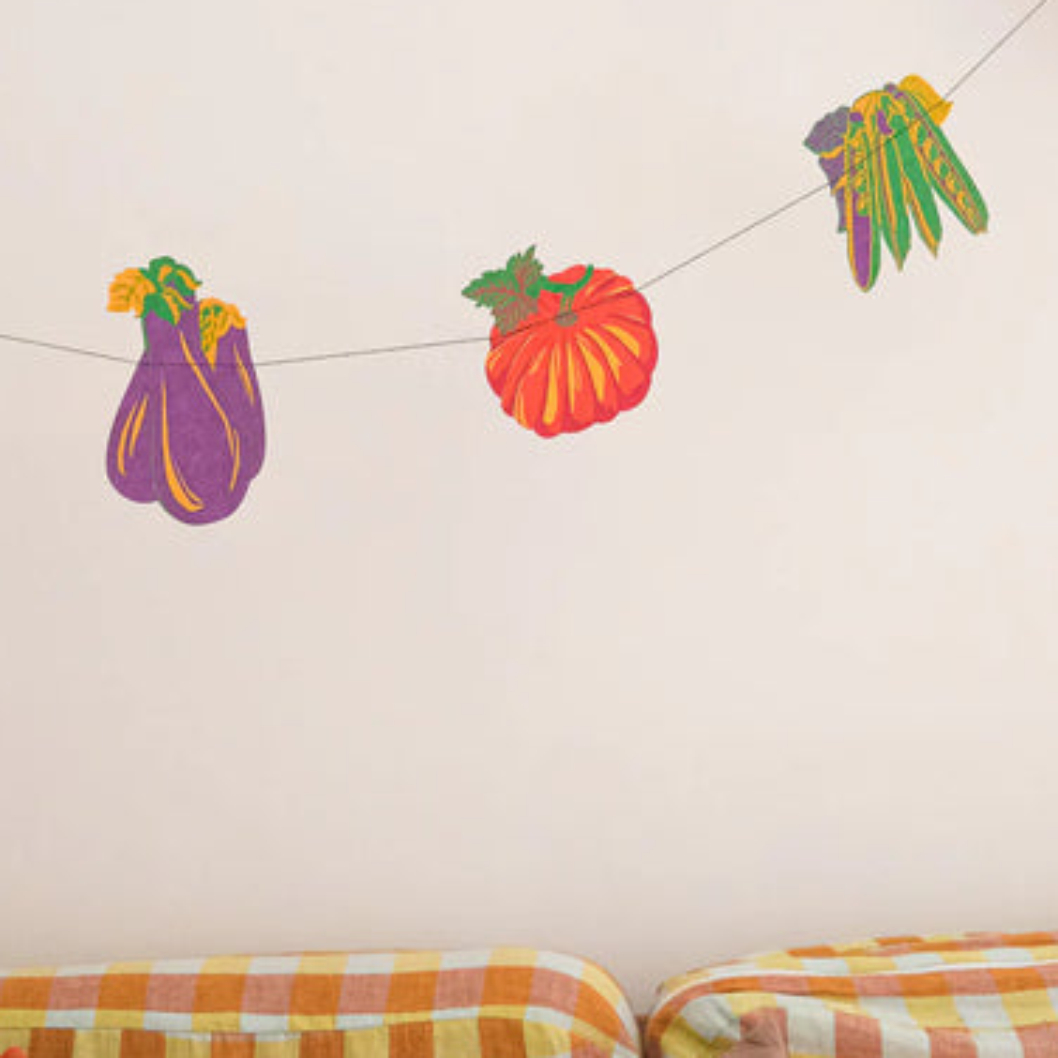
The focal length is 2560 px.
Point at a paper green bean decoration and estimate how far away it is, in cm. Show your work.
Position in the image: (893, 175)
Opposite edges: (884, 85), (901, 265)
Apparent size = sqrt((901 - 884)^2 + (265 - 85)^2) = 181 px
Real size: about 13.0 cm
Depth = focal length * real size / apparent size = 2560 * 13.0 / 181 = 183.9 cm
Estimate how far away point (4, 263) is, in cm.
187.3
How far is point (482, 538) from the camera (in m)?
1.899
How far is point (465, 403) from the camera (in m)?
1.889
